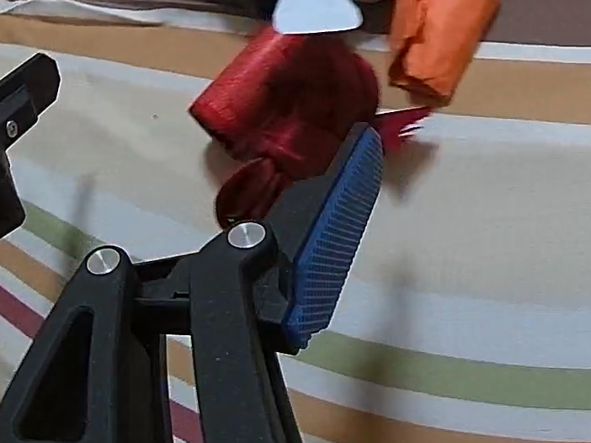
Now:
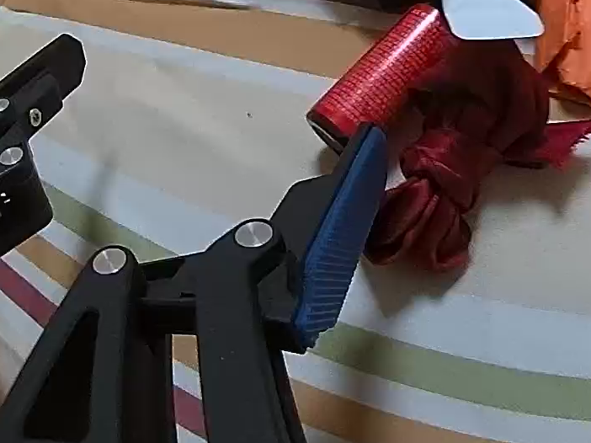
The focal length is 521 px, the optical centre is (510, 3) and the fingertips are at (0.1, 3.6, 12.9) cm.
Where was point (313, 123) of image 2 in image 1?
[193, 118]
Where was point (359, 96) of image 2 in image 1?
[227, 93]
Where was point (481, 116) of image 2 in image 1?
[318, 105]
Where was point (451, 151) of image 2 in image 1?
[296, 137]
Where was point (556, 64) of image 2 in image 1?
[402, 58]
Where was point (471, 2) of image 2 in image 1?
[299, 3]
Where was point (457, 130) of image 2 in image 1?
[302, 119]
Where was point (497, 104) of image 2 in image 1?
[325, 93]
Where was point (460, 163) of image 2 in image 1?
[302, 147]
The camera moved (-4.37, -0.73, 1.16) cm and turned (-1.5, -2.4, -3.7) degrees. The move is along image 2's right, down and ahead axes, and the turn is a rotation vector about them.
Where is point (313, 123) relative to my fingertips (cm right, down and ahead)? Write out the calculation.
In image 1: (193, 118)
Lens distortion: too large to triangulate
Estimated depth ≈ 13.8 cm
Right of the camera ≈ -5.6 cm
Down from the camera ≈ 3.4 cm
Offset = (right, down, depth) − fingertips = (-5.6, 3.4, 13.8) − (0.1, 3.6, 12.9) = (-5.7, -0.2, 0.9) cm
Between the fingers? no
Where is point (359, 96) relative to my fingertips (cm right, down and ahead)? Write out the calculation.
In image 1: (227, 93)
Lens distortion: too large to triangulate
Estimated depth ≈ 14.1 cm
Right of the camera = (x − centre x) × depth ÷ focal length = (359 − 510) × 14.1 ÷ 521 = -4.1 cm
Down from the camera = (y − centre y) × depth ÷ focal length = (96 − 3) × 14.1 ÷ 521 = 2.5 cm
Offset = (right, down, depth) − fingertips = (-4.1, 2.5, 14.1) − (0.1, 3.6, 12.9) = (-4.2, -1.1, 1.2) cm
Between the fingers? maybe
